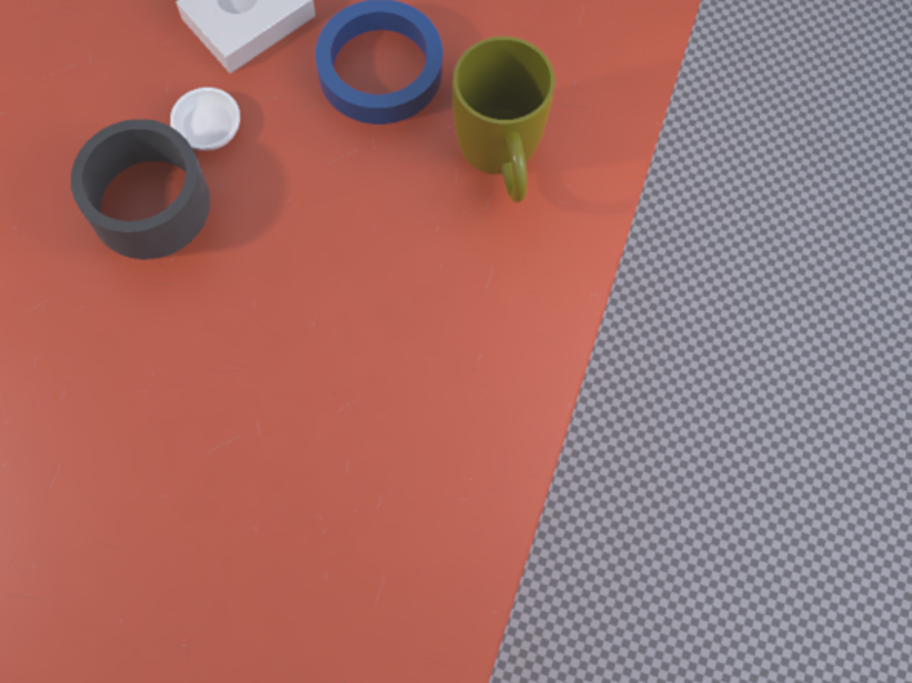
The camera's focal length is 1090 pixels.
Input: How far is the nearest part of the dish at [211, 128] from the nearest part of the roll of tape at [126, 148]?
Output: ~0.6 centimeters
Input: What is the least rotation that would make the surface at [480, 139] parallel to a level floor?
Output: ~88 degrees
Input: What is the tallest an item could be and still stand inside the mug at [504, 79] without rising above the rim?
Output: ~8.1 centimeters
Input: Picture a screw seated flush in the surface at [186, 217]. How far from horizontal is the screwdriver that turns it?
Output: ~0 degrees
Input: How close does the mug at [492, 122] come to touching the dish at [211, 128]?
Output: ~16.8 centimeters
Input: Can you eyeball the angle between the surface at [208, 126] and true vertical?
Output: ~90 degrees
